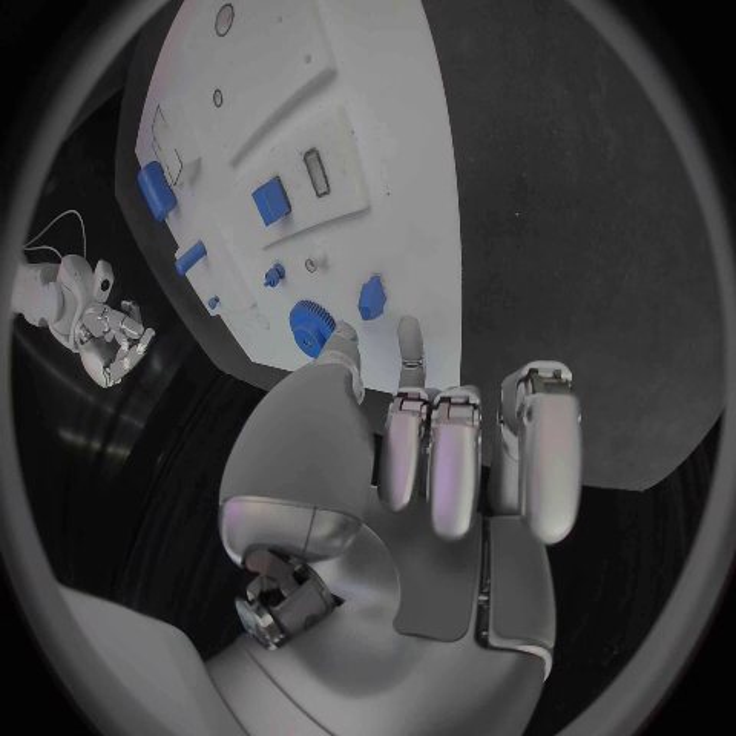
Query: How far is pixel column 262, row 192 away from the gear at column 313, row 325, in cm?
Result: 10.4 centimetres
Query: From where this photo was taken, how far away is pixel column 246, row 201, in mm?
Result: 128 millimetres
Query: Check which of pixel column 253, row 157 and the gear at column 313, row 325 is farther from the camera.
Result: the gear at column 313, row 325
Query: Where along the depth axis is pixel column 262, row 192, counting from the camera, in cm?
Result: 10.2 centimetres
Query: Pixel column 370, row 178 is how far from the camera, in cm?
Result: 10.0 centimetres
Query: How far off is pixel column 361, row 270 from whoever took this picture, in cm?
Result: 14.6 centimetres
